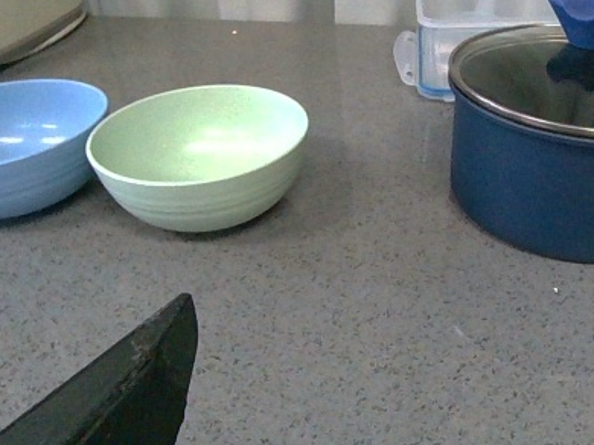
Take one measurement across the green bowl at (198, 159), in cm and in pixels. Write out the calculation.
Actual size ≈ 12.3 cm
Edges: (89, 158), (300, 158)
Apparent size = 300 - 89 = 211 px
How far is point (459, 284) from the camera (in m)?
0.34
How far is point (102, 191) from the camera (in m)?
0.42
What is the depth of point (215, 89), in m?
0.43
